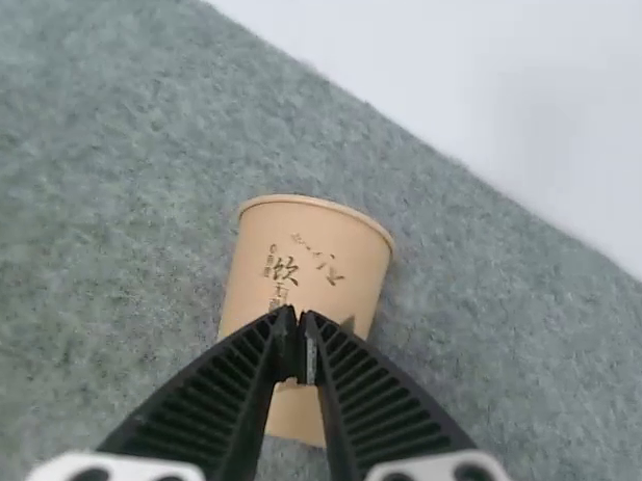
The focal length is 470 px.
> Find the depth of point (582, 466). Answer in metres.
0.244
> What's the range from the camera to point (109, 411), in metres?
0.197
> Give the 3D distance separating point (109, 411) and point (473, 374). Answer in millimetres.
177
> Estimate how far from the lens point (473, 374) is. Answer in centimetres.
25.1
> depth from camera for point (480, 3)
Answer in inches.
9.3
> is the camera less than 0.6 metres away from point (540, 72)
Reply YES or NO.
YES
